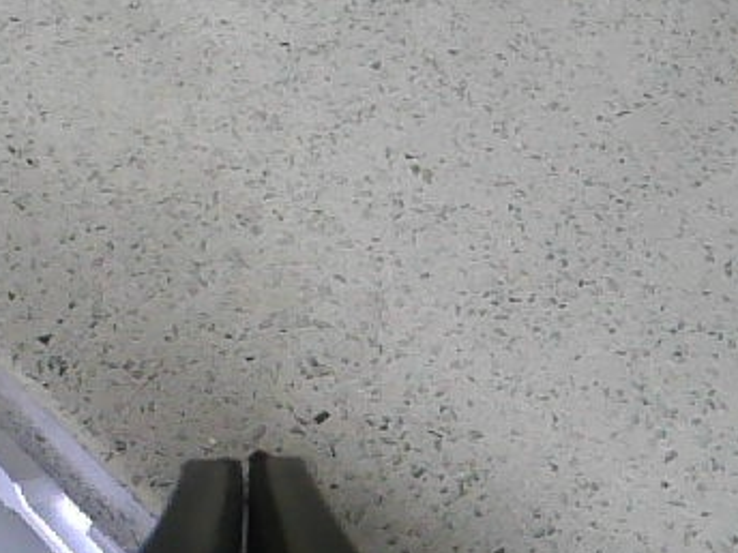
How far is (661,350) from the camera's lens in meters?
0.274

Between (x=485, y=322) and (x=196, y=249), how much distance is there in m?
0.074

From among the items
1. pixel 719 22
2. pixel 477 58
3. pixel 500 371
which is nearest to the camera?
pixel 500 371

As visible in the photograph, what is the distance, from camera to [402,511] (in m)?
0.234

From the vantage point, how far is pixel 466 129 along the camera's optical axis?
0.302m

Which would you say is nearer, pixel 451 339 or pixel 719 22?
pixel 451 339

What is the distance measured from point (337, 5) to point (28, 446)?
16.0 cm

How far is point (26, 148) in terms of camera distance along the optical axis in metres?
0.266

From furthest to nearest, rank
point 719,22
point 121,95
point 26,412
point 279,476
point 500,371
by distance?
1. point 719,22
2. point 121,95
3. point 500,371
4. point 26,412
5. point 279,476

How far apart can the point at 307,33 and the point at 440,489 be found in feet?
0.469

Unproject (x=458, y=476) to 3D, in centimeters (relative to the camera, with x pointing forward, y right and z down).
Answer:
(24.2, 2.0, 4.5)

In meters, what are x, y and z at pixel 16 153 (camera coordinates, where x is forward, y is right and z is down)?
(0.264, -0.091, -0.032)

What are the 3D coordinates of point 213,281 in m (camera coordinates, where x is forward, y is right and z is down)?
(0.255, -0.038, 0.001)

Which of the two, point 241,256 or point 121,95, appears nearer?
point 241,256

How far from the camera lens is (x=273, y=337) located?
25.1 centimetres

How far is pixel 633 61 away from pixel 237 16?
0.121 meters

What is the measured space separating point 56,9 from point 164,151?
2.30 inches

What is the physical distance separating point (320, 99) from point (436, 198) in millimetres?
44

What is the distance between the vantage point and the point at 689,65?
338mm

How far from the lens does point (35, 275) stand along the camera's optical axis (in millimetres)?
246

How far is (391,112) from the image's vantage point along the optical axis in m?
0.300

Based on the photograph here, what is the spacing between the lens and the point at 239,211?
0.269 metres

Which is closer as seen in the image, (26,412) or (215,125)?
(26,412)
